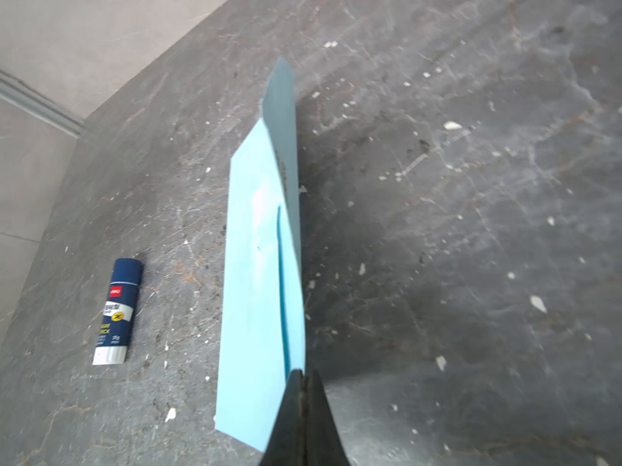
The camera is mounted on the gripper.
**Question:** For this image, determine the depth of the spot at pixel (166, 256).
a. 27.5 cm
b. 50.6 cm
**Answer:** a.

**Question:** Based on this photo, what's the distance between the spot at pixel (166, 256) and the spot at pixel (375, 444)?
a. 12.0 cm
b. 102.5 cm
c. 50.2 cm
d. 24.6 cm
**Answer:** d.

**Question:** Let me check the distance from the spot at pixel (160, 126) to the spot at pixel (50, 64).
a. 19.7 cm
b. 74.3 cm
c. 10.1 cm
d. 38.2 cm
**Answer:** d.

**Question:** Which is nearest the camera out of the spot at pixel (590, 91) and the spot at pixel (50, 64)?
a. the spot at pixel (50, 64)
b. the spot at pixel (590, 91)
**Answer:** b.

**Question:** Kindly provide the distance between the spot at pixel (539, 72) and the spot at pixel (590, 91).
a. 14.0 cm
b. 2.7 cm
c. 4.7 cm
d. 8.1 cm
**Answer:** b.

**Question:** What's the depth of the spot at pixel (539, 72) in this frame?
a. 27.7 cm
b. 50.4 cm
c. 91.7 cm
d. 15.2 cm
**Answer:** d.

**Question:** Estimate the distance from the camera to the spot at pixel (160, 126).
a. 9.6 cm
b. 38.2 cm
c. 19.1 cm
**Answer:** b.

